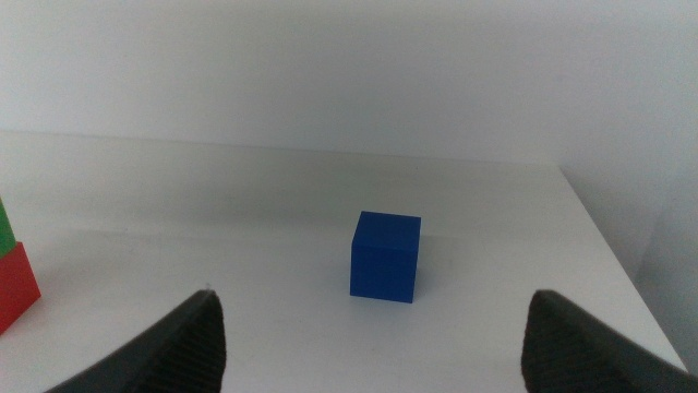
how far between pixel (98,365) and pixel (658,73)
I need it in millimetres. Digits only.
642
Depth to pixel (448,292), please. I need it in millimetres. Digits only.
397
Tell me the distance between the camera and pixel (689,305). I need it in millimetres. Digits only.
553
Depth ordering question: pixel (658,73) in front of pixel (98,365) relative to the camera? Reply YES or NO.
NO
I'd like the distance from the camera to pixel (527,106). I need it in millimetres. Digits only.
591
From the camera, how far is pixel (308,158)? I need it in millimetres. Digits only.
625
